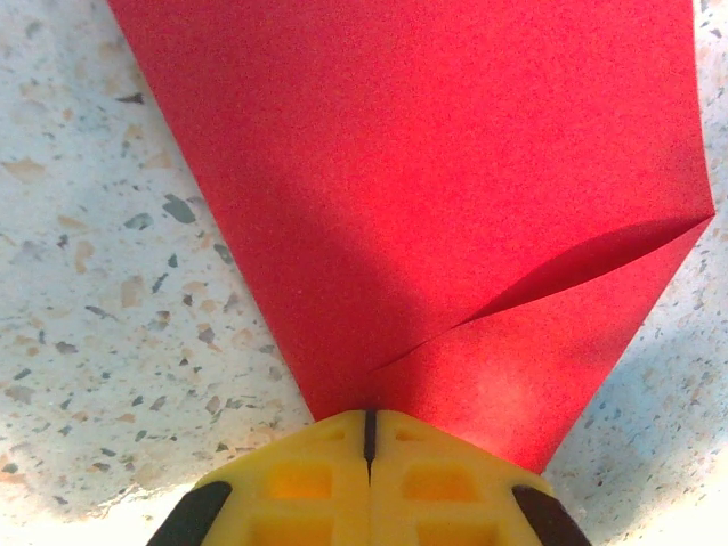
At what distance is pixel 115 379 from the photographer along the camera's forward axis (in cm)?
7.2

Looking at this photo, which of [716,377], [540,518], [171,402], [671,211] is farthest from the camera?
[716,377]

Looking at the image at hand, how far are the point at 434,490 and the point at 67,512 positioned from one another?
2.54 inches

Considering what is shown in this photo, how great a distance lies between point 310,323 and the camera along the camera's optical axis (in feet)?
0.26

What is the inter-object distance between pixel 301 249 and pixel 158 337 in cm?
2.8

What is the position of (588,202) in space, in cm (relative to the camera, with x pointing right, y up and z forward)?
(4.6, 1.5, 9.1)

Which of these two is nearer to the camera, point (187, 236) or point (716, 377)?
point (187, 236)

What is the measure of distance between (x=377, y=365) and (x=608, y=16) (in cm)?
7.6

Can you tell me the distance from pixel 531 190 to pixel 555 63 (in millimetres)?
23

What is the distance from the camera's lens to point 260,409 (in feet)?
0.27

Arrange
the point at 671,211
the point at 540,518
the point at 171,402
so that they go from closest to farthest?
1. the point at 540,518
2. the point at 171,402
3. the point at 671,211

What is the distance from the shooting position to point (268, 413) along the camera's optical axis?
0.08 metres

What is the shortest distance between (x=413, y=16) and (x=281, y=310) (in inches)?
2.03

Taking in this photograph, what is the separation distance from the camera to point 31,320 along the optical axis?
2.56 inches

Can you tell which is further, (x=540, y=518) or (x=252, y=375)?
(x=252, y=375)

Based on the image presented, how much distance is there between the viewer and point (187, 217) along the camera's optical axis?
0.07m

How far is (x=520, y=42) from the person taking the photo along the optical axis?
74 mm

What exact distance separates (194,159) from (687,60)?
0.308ft

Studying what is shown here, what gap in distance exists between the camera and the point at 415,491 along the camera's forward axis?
71 mm

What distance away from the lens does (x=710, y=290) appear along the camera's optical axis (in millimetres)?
117

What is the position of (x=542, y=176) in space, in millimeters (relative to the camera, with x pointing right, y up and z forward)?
(34, 19, 85)

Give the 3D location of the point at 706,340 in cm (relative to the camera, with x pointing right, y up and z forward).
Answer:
(9.7, -1.9, 12.4)

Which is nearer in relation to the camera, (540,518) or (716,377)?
(540,518)
